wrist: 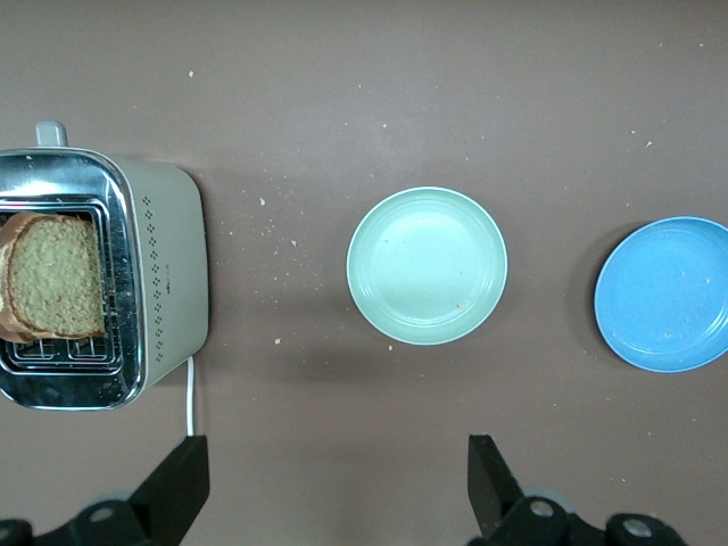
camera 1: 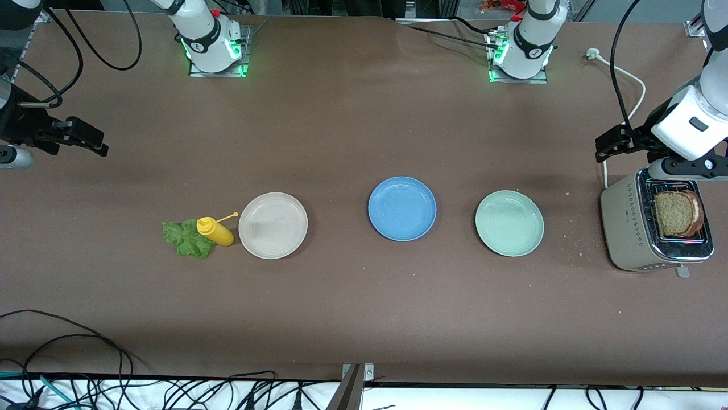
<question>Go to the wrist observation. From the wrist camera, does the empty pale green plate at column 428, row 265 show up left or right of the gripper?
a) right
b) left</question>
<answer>a</answer>
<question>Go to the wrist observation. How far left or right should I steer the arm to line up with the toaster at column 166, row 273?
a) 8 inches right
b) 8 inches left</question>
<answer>b</answer>
